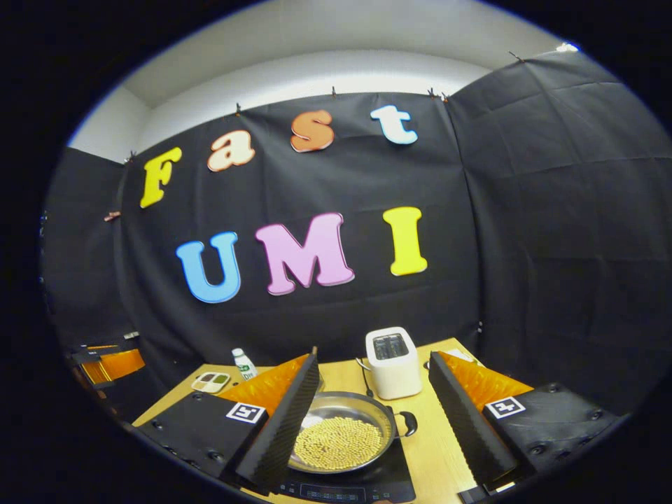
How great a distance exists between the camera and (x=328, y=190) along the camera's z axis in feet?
3.133

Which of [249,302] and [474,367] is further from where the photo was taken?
[249,302]

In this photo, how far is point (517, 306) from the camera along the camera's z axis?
2.500ft

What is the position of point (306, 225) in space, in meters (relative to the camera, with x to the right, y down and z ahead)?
(-0.125, -0.129, 0.946)

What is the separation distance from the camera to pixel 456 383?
0.277 ft

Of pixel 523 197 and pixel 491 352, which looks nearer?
pixel 523 197

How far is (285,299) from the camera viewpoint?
3.051 ft

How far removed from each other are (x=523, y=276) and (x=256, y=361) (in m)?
1.320

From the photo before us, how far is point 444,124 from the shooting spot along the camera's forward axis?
99.4cm

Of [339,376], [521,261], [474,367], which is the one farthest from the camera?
[521,261]

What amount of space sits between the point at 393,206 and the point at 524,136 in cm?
73.7

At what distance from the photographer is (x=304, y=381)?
0.358ft

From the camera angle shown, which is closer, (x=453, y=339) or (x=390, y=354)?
(x=390, y=354)

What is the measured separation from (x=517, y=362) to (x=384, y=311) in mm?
781

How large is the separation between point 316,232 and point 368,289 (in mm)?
356

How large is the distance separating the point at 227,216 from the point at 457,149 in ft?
4.063

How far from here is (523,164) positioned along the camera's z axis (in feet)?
2.086

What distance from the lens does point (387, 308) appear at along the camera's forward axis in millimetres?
943

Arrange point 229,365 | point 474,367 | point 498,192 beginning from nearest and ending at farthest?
point 474,367 → point 498,192 → point 229,365

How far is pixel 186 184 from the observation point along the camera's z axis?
0.916m

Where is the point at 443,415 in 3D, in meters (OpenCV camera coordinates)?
(0.239, 0.452, 0.356)

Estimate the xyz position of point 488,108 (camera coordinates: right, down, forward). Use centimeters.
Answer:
(72.5, -85.5, 71.0)

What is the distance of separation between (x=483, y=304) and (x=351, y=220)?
0.857 meters
